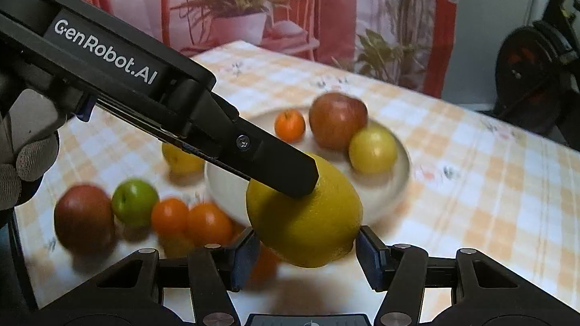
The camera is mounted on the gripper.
- Find the true width of the brown fruit near (336, 115).
- 5.6 centimeters
- Camera distance of the brown fruit near (336, 115)?
- 29.3 centimeters
- Who's farther from the camera here, the beige plate near (381, 193) or the yellow-green fruit near (313, 229)?
- the beige plate
